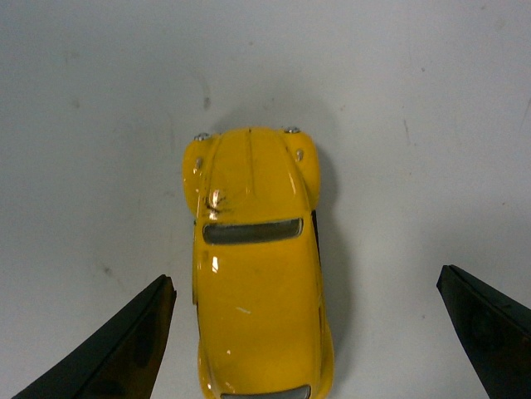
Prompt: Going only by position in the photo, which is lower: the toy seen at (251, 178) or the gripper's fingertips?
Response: The gripper's fingertips.

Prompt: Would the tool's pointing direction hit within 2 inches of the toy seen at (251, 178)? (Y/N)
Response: Y.

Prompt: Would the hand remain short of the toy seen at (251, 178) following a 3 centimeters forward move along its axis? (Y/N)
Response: N.

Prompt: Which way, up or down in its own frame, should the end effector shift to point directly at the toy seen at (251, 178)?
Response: Up.

